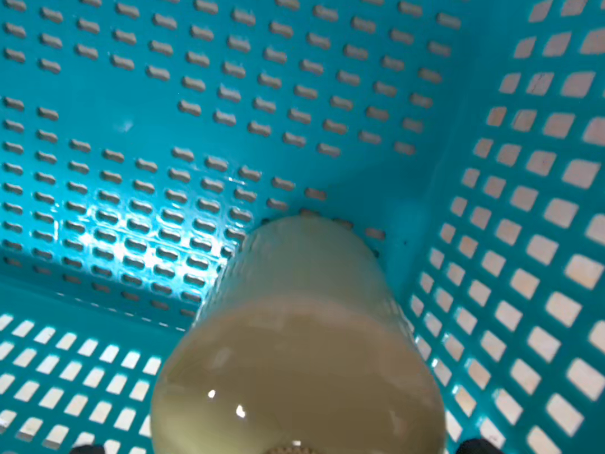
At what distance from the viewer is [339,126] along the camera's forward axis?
0.548ft

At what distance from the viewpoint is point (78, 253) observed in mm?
180

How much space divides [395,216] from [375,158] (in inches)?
1.03

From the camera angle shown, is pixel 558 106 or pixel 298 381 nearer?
pixel 298 381

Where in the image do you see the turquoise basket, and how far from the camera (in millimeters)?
[143,102], 164 millimeters

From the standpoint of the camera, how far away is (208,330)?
9.6 centimetres

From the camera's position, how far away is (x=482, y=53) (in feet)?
0.512

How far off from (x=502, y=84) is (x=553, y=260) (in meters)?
0.067

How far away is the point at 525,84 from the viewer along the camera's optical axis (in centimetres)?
13.8

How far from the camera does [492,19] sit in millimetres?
154

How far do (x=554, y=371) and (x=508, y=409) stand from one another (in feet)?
0.067

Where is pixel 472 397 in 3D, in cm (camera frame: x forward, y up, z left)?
(13.3, -5.6, -5.9)

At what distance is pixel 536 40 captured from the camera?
0.452 feet

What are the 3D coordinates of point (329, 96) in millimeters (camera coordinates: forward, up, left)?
(163, 50, -11)

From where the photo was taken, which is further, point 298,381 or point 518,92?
point 518,92

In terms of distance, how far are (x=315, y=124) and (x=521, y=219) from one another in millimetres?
85

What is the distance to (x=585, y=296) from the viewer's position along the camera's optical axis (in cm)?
10.3

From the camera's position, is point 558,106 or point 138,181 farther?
point 138,181
